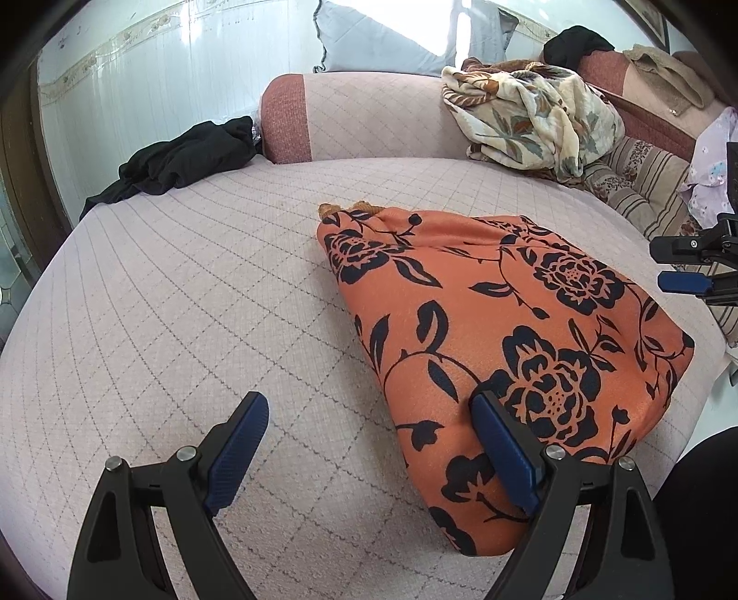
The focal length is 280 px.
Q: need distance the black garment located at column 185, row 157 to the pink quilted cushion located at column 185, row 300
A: 14.5 inches
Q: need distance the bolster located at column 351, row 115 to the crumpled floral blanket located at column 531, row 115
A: 13.7 inches
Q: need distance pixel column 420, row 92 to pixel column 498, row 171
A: 8.5 inches
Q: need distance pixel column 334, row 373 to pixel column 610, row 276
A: 8.5 inches
